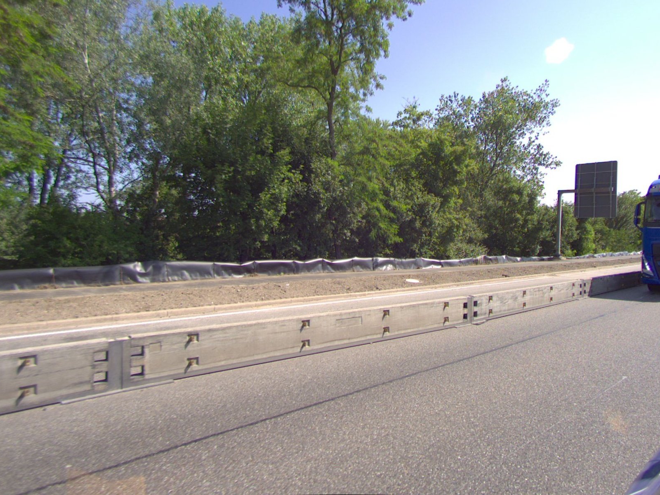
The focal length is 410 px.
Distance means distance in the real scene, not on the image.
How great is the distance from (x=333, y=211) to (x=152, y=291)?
11.3m

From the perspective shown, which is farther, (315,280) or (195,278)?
(195,278)

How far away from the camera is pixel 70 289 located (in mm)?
10958

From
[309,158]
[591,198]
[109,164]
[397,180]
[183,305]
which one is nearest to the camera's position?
[183,305]

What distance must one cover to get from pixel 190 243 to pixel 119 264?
3.89 metres

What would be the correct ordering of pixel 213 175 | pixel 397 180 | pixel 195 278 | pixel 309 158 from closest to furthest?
pixel 195 278
pixel 213 175
pixel 309 158
pixel 397 180

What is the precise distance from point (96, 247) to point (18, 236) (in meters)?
3.25

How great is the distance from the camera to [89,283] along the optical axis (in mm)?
12358

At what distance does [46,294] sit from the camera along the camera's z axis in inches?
378

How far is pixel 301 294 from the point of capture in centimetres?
1114

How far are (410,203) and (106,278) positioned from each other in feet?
45.6

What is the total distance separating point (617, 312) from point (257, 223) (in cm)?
1182

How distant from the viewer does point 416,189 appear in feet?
79.3

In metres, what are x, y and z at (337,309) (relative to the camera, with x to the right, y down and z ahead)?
(0.18, 1.37, 9.37)

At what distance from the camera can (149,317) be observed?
8331 mm

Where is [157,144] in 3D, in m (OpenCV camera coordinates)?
(-7.03, -4.03, 17.02)

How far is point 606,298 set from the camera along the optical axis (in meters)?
11.1

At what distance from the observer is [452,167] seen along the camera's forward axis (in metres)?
22.9

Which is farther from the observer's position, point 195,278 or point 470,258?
point 470,258

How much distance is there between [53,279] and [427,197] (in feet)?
54.5

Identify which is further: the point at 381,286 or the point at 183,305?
the point at 381,286

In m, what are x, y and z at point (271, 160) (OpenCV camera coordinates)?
(-2.66, -3.82, 18.71)

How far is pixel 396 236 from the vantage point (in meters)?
19.8
